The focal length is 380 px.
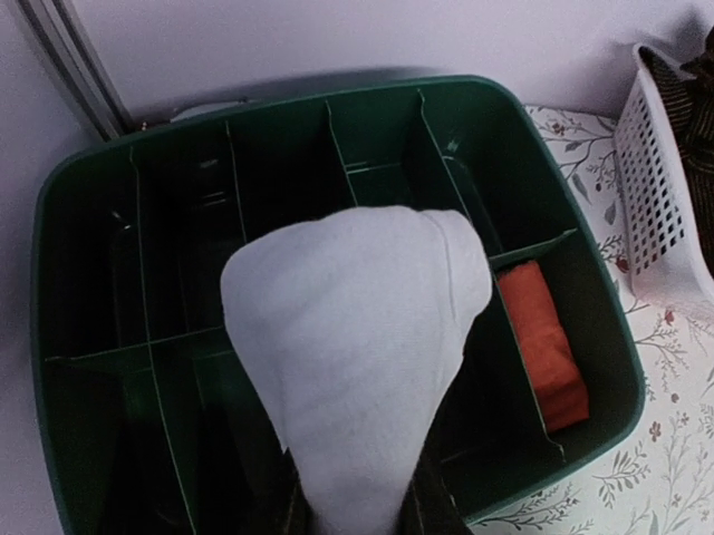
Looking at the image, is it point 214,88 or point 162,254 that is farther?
point 214,88

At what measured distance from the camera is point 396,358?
0.069m

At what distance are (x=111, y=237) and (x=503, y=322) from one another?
267mm

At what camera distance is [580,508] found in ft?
0.676

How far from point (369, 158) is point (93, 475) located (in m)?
0.269

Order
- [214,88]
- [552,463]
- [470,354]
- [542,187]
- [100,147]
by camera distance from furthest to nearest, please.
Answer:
[214,88] > [470,354] > [542,187] > [100,147] > [552,463]

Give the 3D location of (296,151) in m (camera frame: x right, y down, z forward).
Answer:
(-0.037, -0.072, 0.237)

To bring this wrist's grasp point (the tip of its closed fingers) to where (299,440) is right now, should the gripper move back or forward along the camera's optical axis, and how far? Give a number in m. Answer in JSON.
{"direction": "back", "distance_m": 0.027}

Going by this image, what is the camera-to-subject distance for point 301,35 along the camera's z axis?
252 mm

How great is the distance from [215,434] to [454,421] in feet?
0.493

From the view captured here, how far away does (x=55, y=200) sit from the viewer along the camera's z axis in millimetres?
177

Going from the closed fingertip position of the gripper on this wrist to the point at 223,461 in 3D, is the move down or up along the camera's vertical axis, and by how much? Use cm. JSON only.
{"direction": "down", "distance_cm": 7.1}

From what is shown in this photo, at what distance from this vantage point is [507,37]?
25.9 cm

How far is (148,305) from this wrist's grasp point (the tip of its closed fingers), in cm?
13.3

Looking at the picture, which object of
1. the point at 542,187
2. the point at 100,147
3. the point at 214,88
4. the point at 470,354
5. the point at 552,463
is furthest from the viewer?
the point at 214,88

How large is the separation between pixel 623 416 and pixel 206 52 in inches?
14.61

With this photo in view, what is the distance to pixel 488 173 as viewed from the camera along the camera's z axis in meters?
0.265

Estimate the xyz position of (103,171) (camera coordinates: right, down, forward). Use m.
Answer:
(-0.154, -0.056, 0.194)

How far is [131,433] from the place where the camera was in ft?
0.660

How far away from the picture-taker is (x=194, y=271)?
9.62 inches

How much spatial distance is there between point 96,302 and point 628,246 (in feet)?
1.380

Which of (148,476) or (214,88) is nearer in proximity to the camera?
(148,476)

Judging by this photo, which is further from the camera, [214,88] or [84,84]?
[214,88]

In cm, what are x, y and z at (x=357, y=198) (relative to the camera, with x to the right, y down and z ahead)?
(0.3, -4.6, 27.3)

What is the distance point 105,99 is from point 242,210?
0.633 ft

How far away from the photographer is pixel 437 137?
266 millimetres

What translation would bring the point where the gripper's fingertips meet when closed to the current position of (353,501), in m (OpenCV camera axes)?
(-0.001, -0.007, -0.032)
